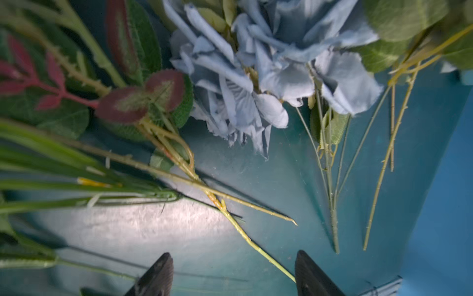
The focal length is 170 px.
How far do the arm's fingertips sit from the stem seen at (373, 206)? Roughly 31 cm.
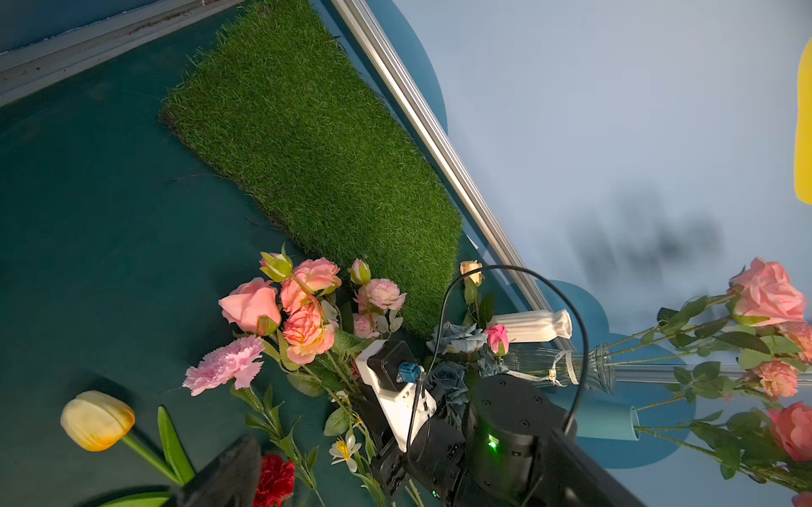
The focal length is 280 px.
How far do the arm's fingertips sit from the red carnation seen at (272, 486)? Roughly 4 cm.
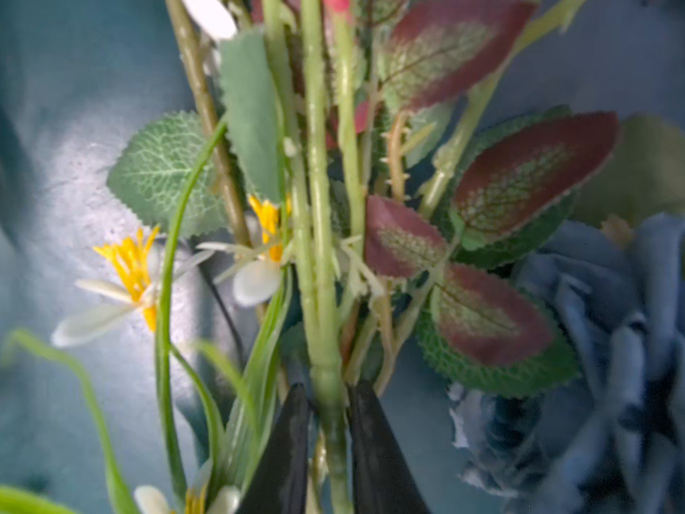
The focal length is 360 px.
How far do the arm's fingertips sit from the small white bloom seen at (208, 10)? Roughly 9 cm.
